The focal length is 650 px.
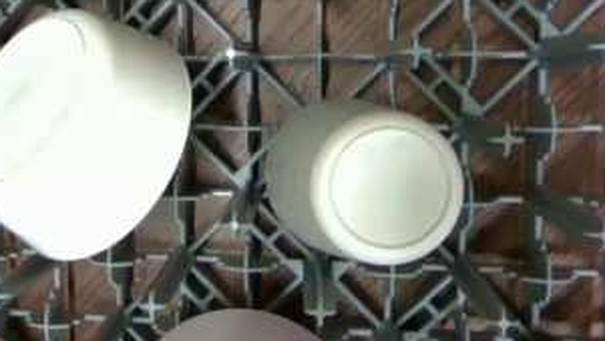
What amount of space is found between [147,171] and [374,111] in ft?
0.311

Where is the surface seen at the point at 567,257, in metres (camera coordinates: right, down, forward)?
(0.138, 0.045, 0.378)

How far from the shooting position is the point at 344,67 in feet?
1.189

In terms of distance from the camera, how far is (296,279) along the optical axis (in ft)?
1.217

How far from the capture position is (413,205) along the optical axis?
25.6 centimetres

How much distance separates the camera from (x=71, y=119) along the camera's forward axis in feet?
0.819

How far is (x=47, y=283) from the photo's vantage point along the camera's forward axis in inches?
14.82

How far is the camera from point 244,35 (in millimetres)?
358

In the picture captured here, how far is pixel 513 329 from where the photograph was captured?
1.233 ft

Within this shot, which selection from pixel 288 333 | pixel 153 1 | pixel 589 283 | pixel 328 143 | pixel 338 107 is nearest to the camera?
pixel 328 143

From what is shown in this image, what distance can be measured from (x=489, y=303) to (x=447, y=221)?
0.087 meters

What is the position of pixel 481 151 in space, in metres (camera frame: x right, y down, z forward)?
(0.094, -0.011, 0.373)

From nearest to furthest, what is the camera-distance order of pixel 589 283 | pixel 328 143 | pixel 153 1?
pixel 328 143 → pixel 153 1 → pixel 589 283

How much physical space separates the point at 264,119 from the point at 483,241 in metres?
0.137

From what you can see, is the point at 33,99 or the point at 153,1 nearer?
the point at 33,99

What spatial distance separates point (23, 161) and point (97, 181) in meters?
0.032

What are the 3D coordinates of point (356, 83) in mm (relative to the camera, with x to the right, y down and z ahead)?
(28, -48, 363)

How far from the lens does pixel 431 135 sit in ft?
0.837

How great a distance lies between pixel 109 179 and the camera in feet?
0.850

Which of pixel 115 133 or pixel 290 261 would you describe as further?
pixel 290 261

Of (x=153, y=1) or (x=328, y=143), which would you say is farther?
(x=153, y=1)

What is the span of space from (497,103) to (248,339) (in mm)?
182

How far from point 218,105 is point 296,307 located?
0.122m
